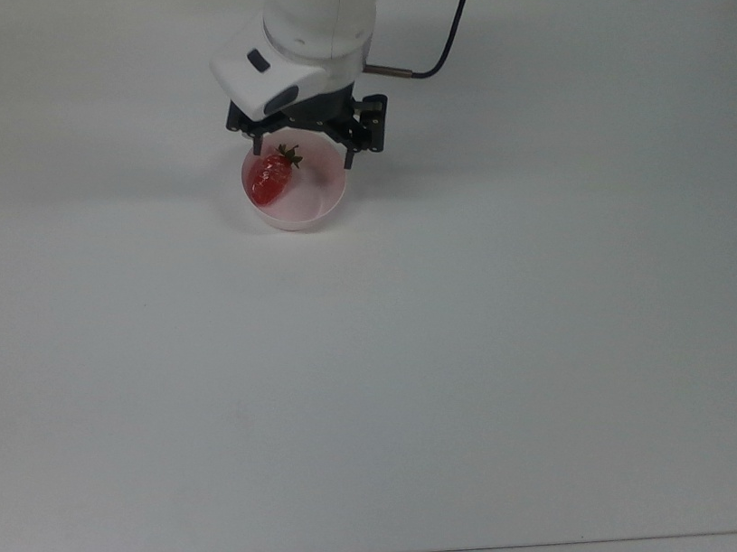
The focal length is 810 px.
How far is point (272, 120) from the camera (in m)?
0.75
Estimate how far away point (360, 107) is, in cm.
72.7
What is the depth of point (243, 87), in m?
0.62
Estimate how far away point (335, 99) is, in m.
0.68
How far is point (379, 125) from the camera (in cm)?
72.9
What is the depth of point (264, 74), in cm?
61.6
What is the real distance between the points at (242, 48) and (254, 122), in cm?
15.5
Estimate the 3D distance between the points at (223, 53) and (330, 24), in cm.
10.0
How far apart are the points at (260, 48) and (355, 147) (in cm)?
18.3
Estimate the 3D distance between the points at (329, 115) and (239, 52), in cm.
10.6
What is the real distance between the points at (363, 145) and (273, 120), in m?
0.09
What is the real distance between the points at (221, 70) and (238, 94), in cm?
2.5
